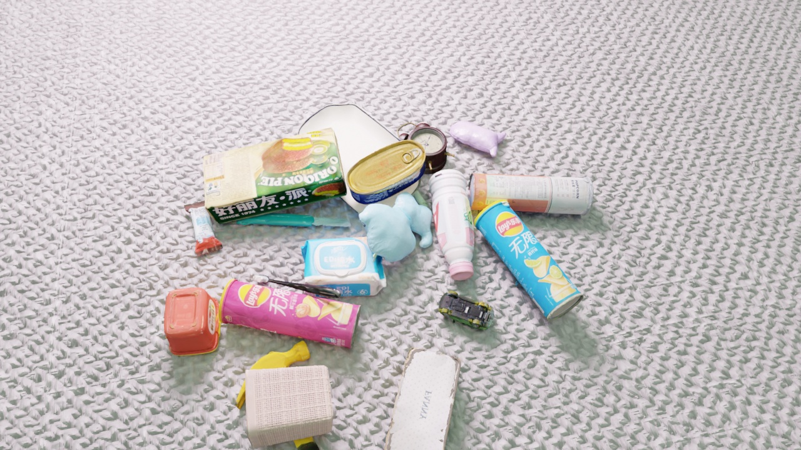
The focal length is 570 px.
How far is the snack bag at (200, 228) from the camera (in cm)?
99.8
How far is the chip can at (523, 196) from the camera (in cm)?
104.3
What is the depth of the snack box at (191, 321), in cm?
88.1
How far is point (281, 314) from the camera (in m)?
0.864
